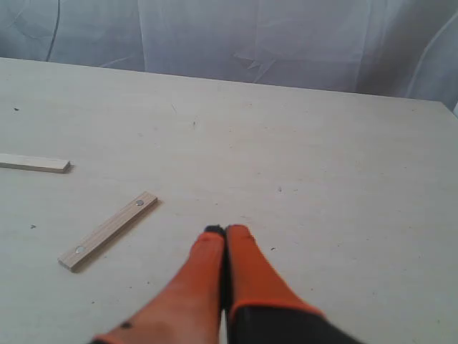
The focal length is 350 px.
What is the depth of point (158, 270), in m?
0.313
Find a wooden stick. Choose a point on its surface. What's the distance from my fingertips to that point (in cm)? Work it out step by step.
Where the fingertips would meet: at (226, 251), depth: about 12.0 cm
Wooden stick: at (80, 252), depth: about 31.8 cm
Ahead = object depth - fingertip depth = 31.8 - 12.0 = 19.8 cm
Right of the fingertips: about -13.1 cm
Down from the fingertips: about 5.3 cm
Total distance = sqrt(ahead^2 + right^2 + down^2) = sqrt(19.8^2 + (-13.1)^2 + 5.3^2) = 24.3 cm
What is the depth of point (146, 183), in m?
0.411
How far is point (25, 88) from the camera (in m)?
0.590
